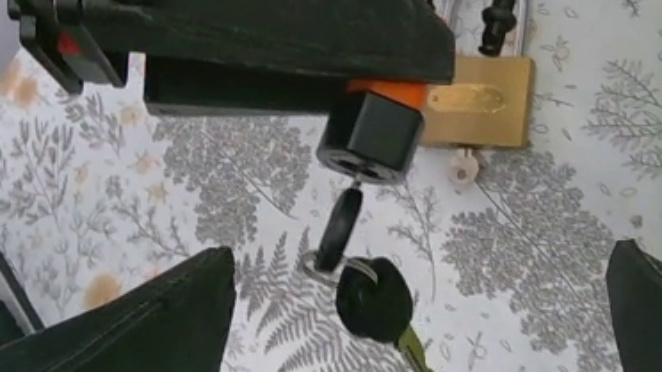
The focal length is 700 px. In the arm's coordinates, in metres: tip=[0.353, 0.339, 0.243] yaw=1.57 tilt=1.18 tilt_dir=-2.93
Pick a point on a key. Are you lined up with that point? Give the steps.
Key: at (374, 308)
Spot straight below the gripper: (635, 319)
Error right in the image ≈ -0.035 m
Error up in the image ≈ -0.006 m
Image right, in the arm's axes = (cos(yaw), sin(yaw)) = (cos(1.57), sin(1.57)) = (0.001, 1.000)
Image up, in the arm's axes = (-sin(yaw), cos(yaw)) = (-1.000, 0.001)
Move = error right * image right + error up * image up = -0.035 * (0.001, 1.000) + (-0.006) * (-1.000, 0.001) = (0.006, -0.035) m
Goal = tip + move = (0.353, 0.339) + (0.006, -0.035) = (0.359, 0.304) m
Distance to move = sqrt(0.006^2 + (-0.035)^2) = 0.036 m
Lined up (within 0.02 m)? 0.036 >= 0.02, so no
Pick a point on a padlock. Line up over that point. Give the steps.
Padlock: at (481, 109)
Spot straight below the gripper: (635, 319)
Error right in the image ≈ -0.071 m
Error up in the image ≈ 0.113 m
Image right, in the arm's axes = (cos(yaw), sin(yaw)) = (cos(1.57), sin(1.57)) = (0.001, 1.000)
Image up, in the arm's axes = (-sin(yaw), cos(yaw)) = (-1.000, 0.001)
Move = error right * image right + error up * image up = -0.071 * (0.001, 1.000) + 0.113 * (-1.000, 0.001) = (-0.113, -0.071) m
Goal = tip + move = (0.353, 0.339) + (-0.113, -0.071) = (0.240, 0.268) m
Distance to move = sqrt((-0.113)^2 + (-0.071)^2) = 0.133 m
Lined up already (within 0.02 m)? 0.133 >= 0.02, so no
